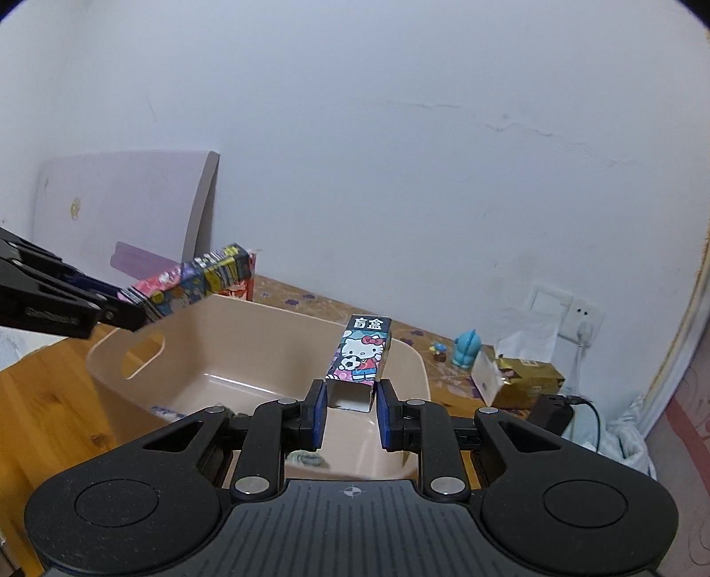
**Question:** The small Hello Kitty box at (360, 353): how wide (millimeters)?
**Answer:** 22

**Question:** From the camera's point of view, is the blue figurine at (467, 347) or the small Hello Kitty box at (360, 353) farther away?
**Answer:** blue figurine

